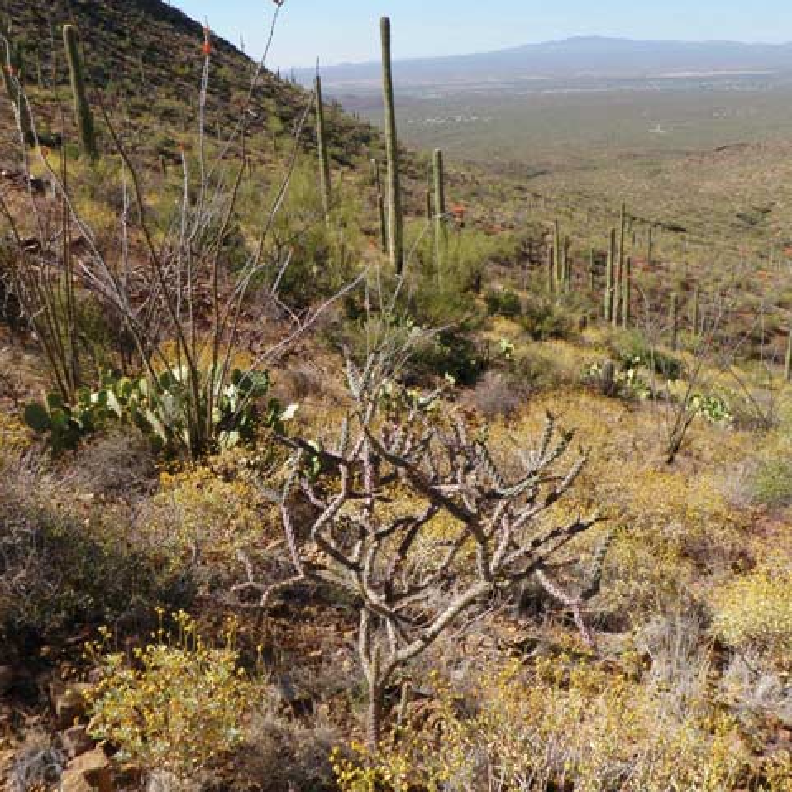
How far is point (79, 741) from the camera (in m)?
2.994
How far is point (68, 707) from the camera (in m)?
3.123
